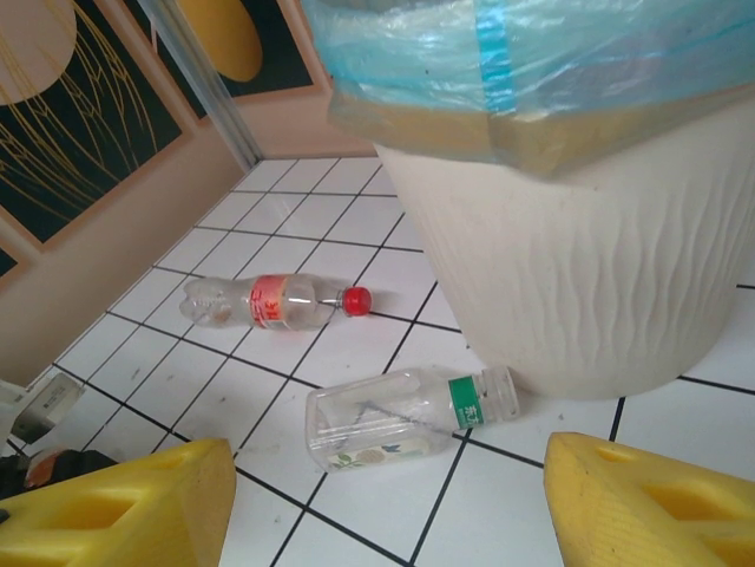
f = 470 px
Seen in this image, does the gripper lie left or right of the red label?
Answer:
right
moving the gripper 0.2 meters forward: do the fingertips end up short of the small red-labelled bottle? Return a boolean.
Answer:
true
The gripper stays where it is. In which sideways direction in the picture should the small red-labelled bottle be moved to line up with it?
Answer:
right
